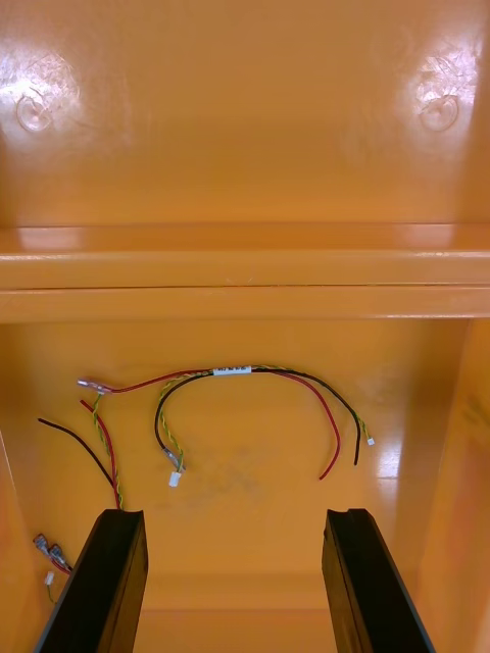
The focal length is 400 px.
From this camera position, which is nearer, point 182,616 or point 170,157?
point 170,157

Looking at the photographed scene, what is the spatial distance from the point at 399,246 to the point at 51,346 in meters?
0.204

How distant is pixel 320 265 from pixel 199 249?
0.051 m

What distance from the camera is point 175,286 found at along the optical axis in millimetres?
170

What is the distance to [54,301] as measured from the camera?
6.72 inches

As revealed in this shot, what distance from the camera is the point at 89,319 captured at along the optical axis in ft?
0.569

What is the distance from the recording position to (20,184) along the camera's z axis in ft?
0.707

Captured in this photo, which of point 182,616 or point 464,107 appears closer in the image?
point 464,107

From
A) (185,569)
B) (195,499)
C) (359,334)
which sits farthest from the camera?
(185,569)

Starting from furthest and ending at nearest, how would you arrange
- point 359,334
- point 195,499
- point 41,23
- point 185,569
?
1. point 185,569
2. point 195,499
3. point 359,334
4. point 41,23

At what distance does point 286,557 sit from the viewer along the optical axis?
0.307 m

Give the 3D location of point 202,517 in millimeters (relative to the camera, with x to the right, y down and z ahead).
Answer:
(-25, 140, 293)

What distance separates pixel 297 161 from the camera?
21.3cm

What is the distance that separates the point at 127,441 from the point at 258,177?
0.187m

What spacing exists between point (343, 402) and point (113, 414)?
0.490 ft

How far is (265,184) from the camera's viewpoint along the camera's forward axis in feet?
0.709

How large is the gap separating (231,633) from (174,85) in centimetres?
38.2

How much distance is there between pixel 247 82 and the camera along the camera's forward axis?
199mm

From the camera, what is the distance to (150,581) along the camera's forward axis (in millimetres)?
313

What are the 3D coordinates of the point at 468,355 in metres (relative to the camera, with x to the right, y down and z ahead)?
(0.145, 0.018, 0.250)

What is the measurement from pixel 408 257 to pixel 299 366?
10.6 centimetres

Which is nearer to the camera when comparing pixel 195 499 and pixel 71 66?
pixel 71 66

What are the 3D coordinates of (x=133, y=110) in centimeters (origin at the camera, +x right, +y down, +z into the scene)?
(-5.3, -11.0, 20.4)
